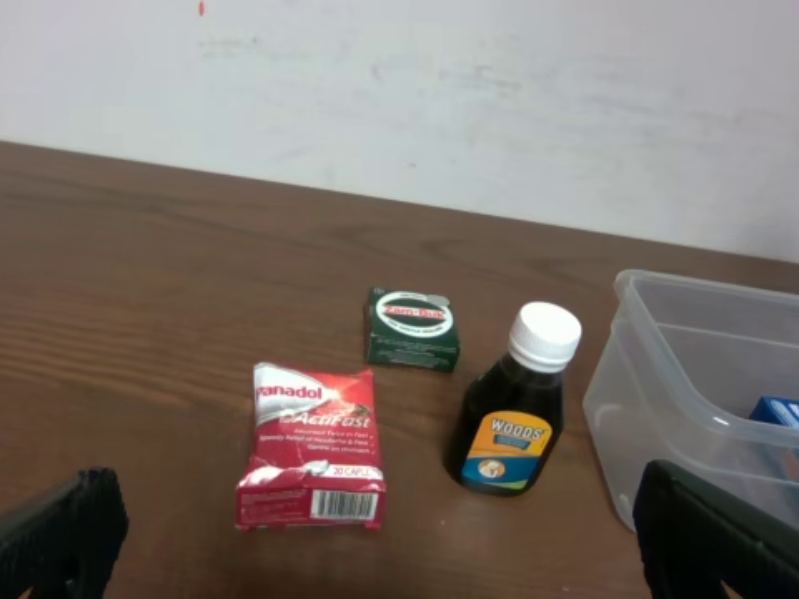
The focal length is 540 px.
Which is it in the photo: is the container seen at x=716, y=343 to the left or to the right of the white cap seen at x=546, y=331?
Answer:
Right
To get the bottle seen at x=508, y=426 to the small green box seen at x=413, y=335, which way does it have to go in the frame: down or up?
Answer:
Up
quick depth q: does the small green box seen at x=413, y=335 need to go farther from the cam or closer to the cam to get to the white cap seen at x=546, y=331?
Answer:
Closer
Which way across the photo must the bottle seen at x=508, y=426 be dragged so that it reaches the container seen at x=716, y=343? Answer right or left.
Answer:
Right
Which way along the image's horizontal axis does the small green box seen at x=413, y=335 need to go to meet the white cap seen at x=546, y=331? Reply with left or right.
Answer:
Right
